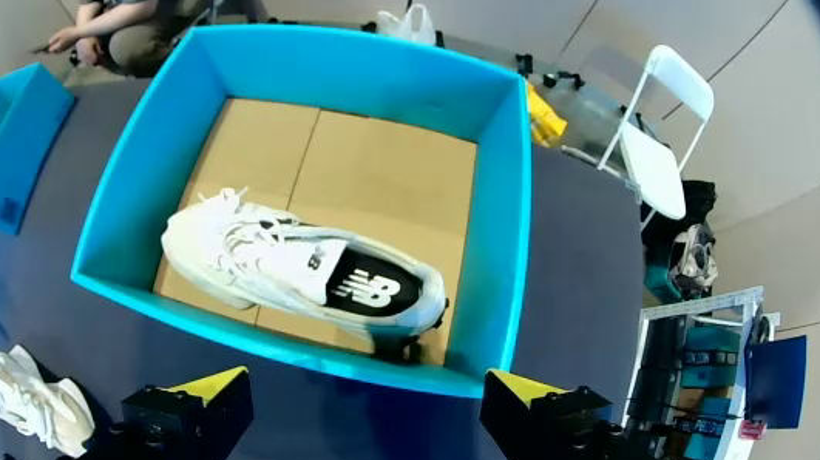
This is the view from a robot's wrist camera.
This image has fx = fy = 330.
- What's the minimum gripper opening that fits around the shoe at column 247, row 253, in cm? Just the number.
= 7.2
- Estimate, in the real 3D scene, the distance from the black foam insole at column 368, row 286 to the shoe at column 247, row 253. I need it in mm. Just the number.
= 115
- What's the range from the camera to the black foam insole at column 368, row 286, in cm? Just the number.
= 30.6
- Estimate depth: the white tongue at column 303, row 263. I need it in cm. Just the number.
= 24.3
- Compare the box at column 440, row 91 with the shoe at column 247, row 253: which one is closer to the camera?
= shoe
